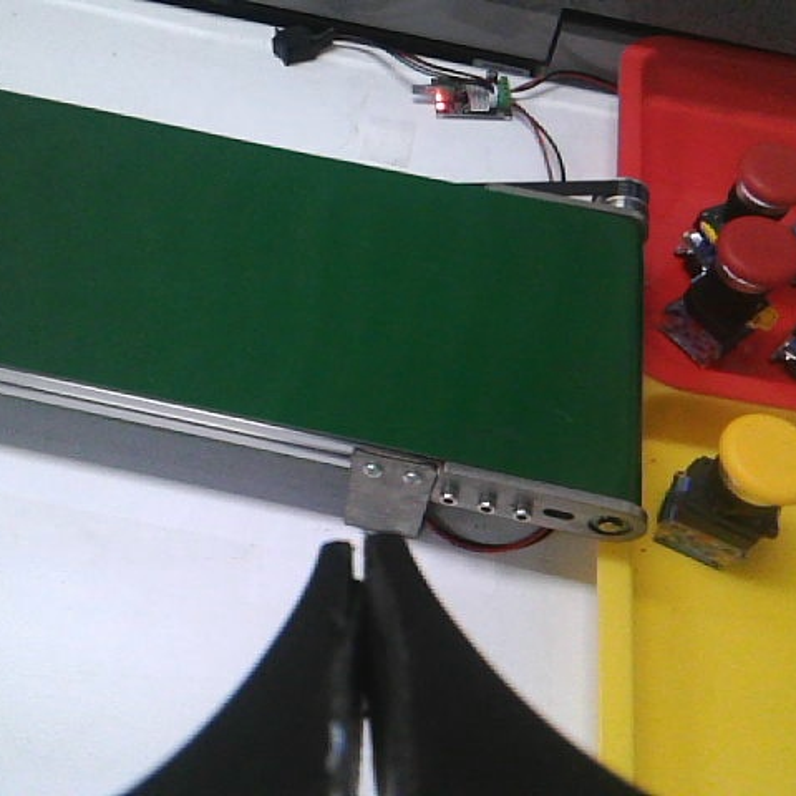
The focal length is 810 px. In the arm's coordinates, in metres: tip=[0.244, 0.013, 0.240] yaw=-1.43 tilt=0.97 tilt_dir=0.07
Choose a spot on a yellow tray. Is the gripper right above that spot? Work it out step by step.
Yellow tray: at (745, 675)
Going straight down, the gripper lands: below the picture
Error right in the picture ≈ 0.174 m
Error up in the picture ≈ 0.051 m
Picture right, in the arm's axes = (cos(yaw), sin(yaw)) = (cos(-1.43), sin(-1.43)) = (0.140, -0.990)
Picture up, in the arm's axes = (-sin(yaw), cos(yaw)) = (0.990, 0.140)
Move = error right · picture right + error up · picture up = 0.174 · (0.140, -0.990) + 0.051 · (0.990, 0.140) = (0.075, -0.165) m
Target = tip + move = (0.244, 0.013) + (0.075, -0.165) = (0.319, -0.152) m
Distance to move = √(0.075² + (-0.165)²) = 0.181 m
Lined up (within 0.02 m)? 0.181 ≥ 0.02, so no
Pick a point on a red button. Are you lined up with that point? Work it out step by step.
Red button: at (778, 174)
Going straight down, the gripper lands: below the picture
Error right in the picture ≈ 0.212 m
Error up in the picture ≈ 0.260 m
Picture right, in the arm's axes = (cos(yaw), sin(yaw)) = (cos(-1.43), sin(-1.43)) = (0.140, -0.990)
Picture up, in the arm's axes = (-sin(yaw), cos(yaw)) = (0.990, 0.140)
Move = error right · picture right + error up · picture up = 0.212 · (0.140, -0.990) + 0.260 · (0.990, 0.140) = (0.287, -0.173) m
Target = tip + move = (0.244, 0.013) + (0.287, -0.173) = (0.531, -0.160) m
Distance to move = √(0.287² + (-0.173)²) = 0.335 m
Lined up (within 0.02 m)? 0.335 ≥ 0.02, so no
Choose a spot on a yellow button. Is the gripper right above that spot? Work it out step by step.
Yellow button: at (770, 463)
Going straight down, the gripper lands: below the picture
Error right in the picture ≈ 0.164 m
Error up in the picture ≈ 0.108 m
Picture right, in the arm's axes = (cos(yaw), sin(yaw)) = (cos(-1.43), sin(-1.43)) = (0.140, -0.990)
Picture up, in the arm's axes = (-sin(yaw), cos(yaw)) = (0.990, 0.140)
Move = error right · picture right + error up · picture up = 0.164 · (0.140, -0.990) + 0.108 · (0.990, 0.140) = (0.130, -0.147) m
Target = tip + move = (0.244, 0.013) + (0.130, -0.147) = (0.374, -0.134) m
Distance to move = √(0.130² + (-0.147)²) = 0.196 m
Lined up (within 0.02 m)? 0.196 ≥ 0.02, so no
